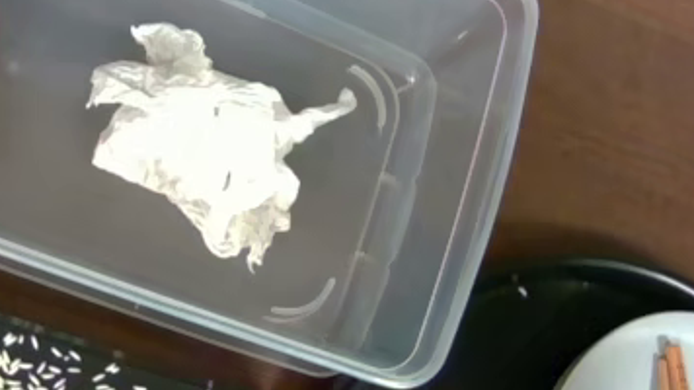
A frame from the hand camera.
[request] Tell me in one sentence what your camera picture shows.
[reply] It shows a crumpled white tissue in a clear plastic container on a brown wooden surface, with scattered white grains and a white dish of orange-brown sticks near the bottom corners.
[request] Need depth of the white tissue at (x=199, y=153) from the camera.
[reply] 11.5 inches
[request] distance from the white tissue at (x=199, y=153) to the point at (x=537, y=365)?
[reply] 9.2 inches
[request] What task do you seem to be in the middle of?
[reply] I seem to be either putting crumpled white tissue into a clear plastic container or taking it out.
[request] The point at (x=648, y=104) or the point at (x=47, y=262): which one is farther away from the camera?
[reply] The point at (x=648, y=104)
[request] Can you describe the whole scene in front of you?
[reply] A clear plastic container with a crumpled white tissue inside takes up most of the view, resting over a brown wooden surface. At the bottom left, many small white grains like rice are scattered on something dark. At the bottom right, part of a white dish holding orange-brown sticks sits on a round black tray or plate.
